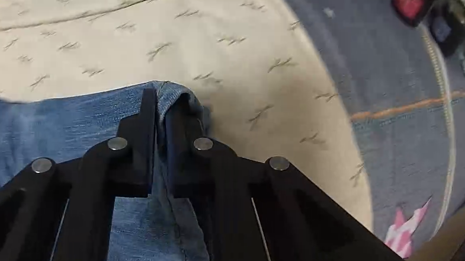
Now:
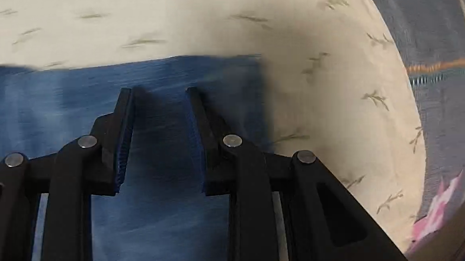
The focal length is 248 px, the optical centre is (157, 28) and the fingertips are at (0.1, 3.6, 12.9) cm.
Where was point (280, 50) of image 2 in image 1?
[232, 104]
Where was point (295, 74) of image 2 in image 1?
[242, 122]
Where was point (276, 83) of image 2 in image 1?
[225, 129]
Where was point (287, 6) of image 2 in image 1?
[243, 69]
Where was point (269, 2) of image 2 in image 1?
[229, 66]
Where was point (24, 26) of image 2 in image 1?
[37, 73]
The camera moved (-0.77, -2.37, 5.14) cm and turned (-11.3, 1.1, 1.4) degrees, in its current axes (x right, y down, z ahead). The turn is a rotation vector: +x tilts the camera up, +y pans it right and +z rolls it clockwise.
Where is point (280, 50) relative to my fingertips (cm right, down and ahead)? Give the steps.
Same point in image 1: (232, 104)
Lens distortion: too large to triangulate
Estimated depth ≈ 14.8 cm
Right of the camera ≈ 8.1 cm
Down from the camera ≈ 1.5 cm
From the fingertips = (right, down, depth) − fingertips = (8.1, 1.5, 14.8) − (0.1, 3.6, 12.9) = (8.0, -2.1, 1.9) cm
Between the fingers? no
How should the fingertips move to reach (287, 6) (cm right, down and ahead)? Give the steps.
Same point in image 1: (243, 69)
Lens distortion: too large to triangulate
Estimated depth ≈ 16.2 cm
Right of the camera ≈ 9.5 cm
Down from the camera ≈ -1.6 cm
From the fingertips = (right, down, depth) − fingertips = (9.5, -1.6, 16.2) − (0.1, 3.6, 12.9) = (9.4, -5.2, 3.3) cm
Between the fingers? no
